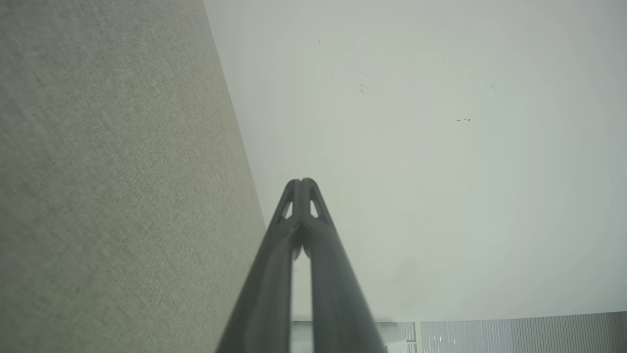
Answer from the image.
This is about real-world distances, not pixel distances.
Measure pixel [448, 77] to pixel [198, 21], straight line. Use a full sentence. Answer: The direct distance between pixel [448, 77] and pixel [198, 21] works out to 528 mm.
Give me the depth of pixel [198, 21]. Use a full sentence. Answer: From where the picture was taken, pixel [198, 21] is about 302 mm away.
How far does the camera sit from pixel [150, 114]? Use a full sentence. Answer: The estimated depth of pixel [150, 114] from the camera is 196 mm.
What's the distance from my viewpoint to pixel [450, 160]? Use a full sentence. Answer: The depth of pixel [450, 160] is 688 mm.
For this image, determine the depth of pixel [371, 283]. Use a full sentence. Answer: Pixel [371, 283] is at a depth of 1042 mm.
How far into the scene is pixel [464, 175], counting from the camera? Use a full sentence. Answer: The camera is separated from pixel [464, 175] by 719 mm.
